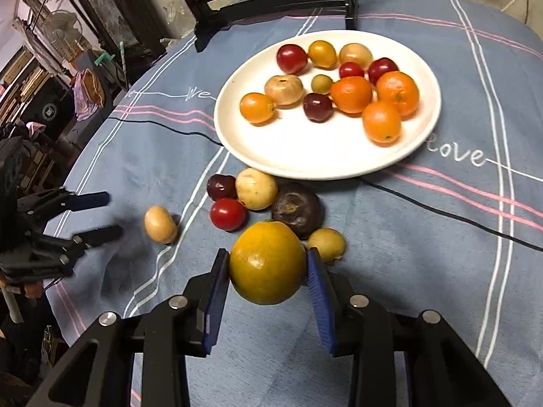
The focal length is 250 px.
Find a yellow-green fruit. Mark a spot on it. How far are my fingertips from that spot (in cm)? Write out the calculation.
Where the fingertips would meet: at (272, 260), depth ≈ 12.9 cm
Yellow-green fruit: at (267, 264), depth ≈ 10.4 cm
Forward = object depth - fingertip depth = 10.4 - 12.9 = -2.5 cm
Right of the fingertips ≈ -0.2 cm
Down from the fingertips ≈ -0.5 cm
Total distance = √(forward² + right² + down²) = √((-2.5)² + (-0.2)² + (-0.5)²) = 2.6 cm
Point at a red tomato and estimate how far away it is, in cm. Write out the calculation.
Position in the image: (227, 212)
Opposite edges: (212, 205), (243, 223)
Apparent size = √((243 - 212)² + (223 - 205)²) = 36 px
Physical size ≈ 3.2 cm
Distance = focal length × physical size / apparent size = 250 × 3.2 / 36 = 22.2 cm
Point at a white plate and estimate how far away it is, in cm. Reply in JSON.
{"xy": [291, 147], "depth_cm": 24.9}
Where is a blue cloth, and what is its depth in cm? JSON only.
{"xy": [280, 386], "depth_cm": 14.7}
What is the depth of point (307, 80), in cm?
29.3
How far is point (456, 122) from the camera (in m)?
0.20
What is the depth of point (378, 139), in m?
0.20
